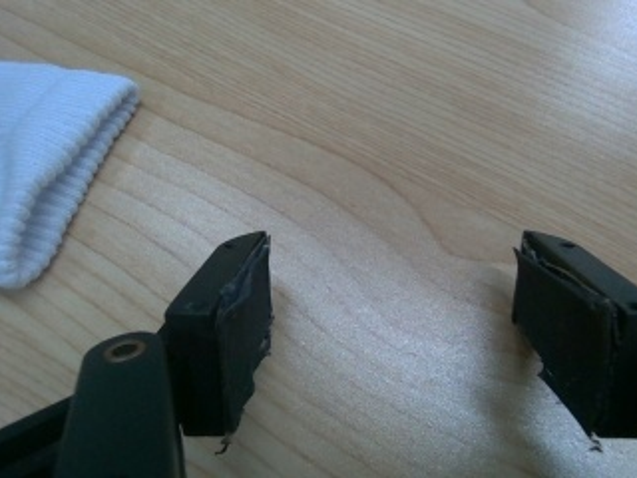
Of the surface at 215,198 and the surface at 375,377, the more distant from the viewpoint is the surface at 215,198.
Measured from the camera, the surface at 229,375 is 7 centimetres away.
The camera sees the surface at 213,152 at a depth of 13 centimetres.
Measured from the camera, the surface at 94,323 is 11 centimetres away.
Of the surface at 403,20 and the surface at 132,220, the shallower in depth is the surface at 132,220.
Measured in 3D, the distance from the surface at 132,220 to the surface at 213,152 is 3 centimetres.
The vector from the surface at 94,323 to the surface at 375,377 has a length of 7 centimetres.
